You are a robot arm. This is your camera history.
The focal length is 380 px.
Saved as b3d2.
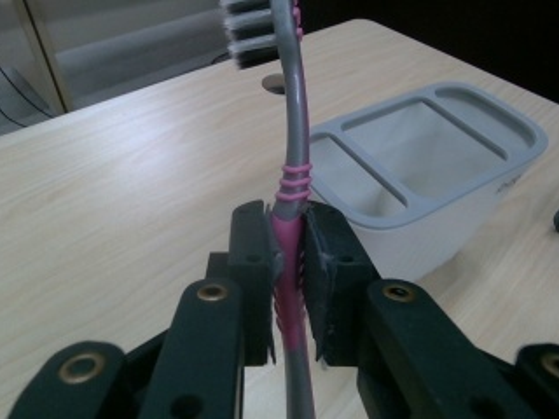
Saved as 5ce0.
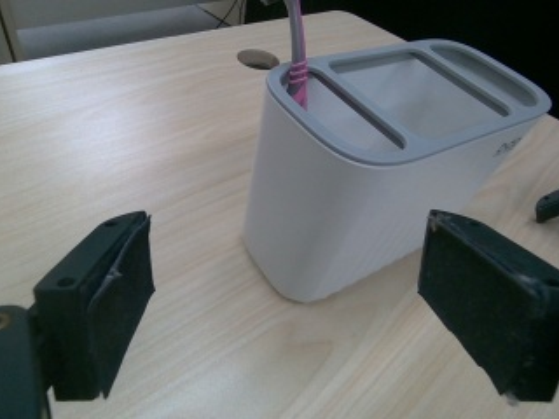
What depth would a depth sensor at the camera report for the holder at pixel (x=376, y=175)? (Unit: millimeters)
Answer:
144
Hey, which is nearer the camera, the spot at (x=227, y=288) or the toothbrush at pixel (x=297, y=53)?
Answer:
toothbrush at pixel (x=297, y=53)
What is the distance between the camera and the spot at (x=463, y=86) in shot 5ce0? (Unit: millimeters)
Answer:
212
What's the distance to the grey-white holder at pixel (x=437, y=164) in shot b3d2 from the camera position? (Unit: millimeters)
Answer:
297
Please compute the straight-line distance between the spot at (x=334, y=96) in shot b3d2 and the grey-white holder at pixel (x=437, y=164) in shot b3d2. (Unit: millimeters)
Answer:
193
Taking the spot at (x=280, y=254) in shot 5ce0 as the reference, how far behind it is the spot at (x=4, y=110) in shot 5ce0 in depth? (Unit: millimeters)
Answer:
78
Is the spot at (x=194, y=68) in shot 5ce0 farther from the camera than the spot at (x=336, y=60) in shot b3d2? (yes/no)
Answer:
no
